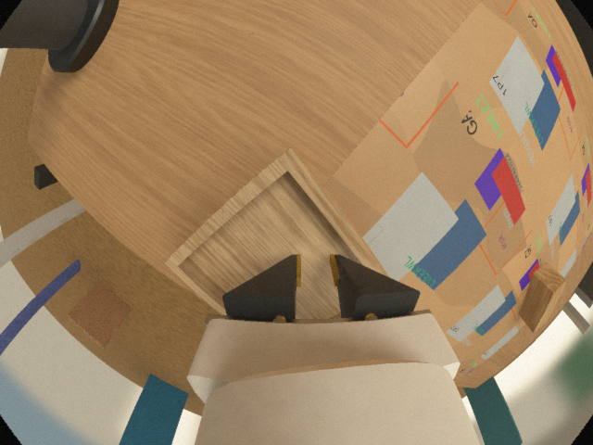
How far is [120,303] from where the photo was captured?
50.67 inches

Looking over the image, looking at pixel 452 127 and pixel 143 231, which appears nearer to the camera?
pixel 452 127

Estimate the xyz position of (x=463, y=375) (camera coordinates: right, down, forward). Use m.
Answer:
(0.307, 0.280, 0.249)

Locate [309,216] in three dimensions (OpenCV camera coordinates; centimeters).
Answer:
(0.8, -0.4, 13.3)

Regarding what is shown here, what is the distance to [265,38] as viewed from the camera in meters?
0.093

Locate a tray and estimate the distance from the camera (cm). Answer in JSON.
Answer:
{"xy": [273, 239], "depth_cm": 14.0}

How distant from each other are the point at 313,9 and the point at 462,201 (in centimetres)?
16.0

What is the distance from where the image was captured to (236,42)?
0.094 m

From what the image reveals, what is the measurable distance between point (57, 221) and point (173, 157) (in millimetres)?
1170

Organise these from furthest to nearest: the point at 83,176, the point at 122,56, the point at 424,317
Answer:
the point at 83,176, the point at 122,56, the point at 424,317

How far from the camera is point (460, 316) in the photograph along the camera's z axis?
17.6 cm

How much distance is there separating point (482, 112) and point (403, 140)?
2.82 inches

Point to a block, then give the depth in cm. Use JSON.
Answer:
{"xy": [532, 293], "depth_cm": 15.4}

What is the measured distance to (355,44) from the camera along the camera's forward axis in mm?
93

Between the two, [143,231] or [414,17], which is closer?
[414,17]

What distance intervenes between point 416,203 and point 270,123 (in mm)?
104

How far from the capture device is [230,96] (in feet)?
0.355

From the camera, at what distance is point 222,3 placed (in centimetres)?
8.1

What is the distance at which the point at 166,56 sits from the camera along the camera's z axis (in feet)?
0.311
